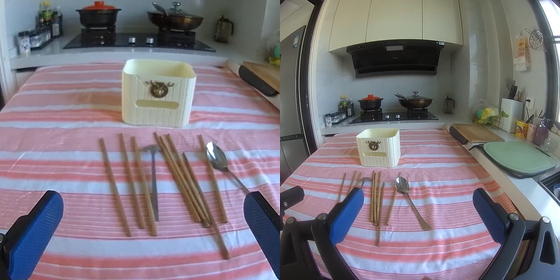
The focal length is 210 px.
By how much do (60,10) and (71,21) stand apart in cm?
11.6

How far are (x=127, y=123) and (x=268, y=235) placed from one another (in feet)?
1.474

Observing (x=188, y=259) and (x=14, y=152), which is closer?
(x=188, y=259)

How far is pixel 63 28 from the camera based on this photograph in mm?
1243

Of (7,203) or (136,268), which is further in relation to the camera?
(7,203)

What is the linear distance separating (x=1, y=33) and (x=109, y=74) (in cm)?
52.2

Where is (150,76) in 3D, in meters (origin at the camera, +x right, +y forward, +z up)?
(0.021, 0.431, 0.131)

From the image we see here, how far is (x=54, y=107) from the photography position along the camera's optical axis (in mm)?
550

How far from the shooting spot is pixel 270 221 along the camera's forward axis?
0.252 feet

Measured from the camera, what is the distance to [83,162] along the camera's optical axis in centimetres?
39.5

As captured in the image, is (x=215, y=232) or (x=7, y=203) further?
(x=7, y=203)

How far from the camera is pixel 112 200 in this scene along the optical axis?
32.9 cm

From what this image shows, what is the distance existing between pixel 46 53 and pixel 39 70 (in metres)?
0.100

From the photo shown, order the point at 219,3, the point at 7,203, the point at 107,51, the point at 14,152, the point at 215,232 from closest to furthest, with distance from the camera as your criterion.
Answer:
the point at 215,232
the point at 7,203
the point at 14,152
the point at 107,51
the point at 219,3

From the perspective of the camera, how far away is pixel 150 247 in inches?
10.33

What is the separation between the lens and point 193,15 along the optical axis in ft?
3.215

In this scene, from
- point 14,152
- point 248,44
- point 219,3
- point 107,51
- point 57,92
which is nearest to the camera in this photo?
point 14,152

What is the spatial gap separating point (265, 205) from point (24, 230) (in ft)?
0.359

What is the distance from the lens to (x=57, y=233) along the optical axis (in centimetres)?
27.1

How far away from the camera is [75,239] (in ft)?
0.874

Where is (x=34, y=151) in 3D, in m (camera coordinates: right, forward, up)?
(-0.223, 0.413, -0.025)

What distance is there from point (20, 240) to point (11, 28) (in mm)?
1057

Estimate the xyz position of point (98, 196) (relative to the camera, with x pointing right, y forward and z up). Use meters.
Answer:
(-0.068, 0.334, -0.091)
